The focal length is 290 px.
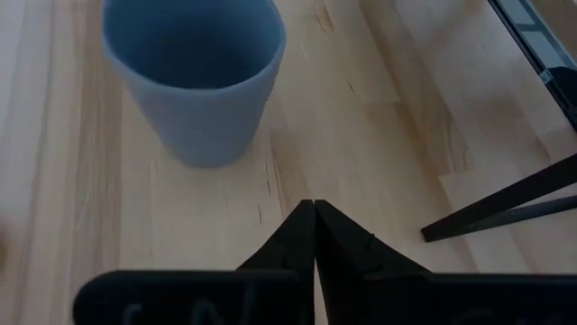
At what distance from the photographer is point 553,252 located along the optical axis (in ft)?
0.815

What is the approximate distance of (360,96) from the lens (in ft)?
0.911

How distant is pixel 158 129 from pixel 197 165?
0.042 meters

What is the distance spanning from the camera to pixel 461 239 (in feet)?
0.772

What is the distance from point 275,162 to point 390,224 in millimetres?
103

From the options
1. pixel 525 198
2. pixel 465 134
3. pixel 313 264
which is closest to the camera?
pixel 313 264

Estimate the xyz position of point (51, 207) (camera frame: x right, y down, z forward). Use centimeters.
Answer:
(-15.3, 2.7, 18.5)

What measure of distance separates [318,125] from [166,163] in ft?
0.416

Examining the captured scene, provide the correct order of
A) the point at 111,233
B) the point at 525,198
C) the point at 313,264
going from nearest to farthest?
the point at 313,264 < the point at 525,198 < the point at 111,233

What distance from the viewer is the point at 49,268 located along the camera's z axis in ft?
0.563

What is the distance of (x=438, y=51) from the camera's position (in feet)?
1.082

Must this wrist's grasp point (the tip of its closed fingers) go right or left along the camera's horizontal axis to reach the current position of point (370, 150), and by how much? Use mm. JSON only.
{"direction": "right", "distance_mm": 60}

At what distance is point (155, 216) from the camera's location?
19.6 cm

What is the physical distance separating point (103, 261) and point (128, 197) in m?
0.042

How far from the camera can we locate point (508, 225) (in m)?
0.251

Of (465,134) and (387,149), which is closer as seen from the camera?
(387,149)

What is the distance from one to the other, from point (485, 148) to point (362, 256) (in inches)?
11.08

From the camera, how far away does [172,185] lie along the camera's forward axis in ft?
0.680

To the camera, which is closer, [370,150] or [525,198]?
[525,198]

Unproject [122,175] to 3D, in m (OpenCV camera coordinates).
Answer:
(-0.118, 0.007, 0.203)

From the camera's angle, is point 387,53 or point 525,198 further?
point 387,53

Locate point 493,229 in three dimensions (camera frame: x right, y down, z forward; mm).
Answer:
(173, 54, 246)

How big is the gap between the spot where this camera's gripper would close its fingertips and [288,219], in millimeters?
26

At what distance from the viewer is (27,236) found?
176 millimetres

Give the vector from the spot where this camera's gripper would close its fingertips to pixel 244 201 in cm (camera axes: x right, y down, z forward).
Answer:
(-4.3, 0.7, 10.3)

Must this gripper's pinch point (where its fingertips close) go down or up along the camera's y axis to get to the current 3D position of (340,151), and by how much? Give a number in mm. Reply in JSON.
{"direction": "up", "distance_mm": 31}

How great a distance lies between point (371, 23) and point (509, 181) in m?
0.216
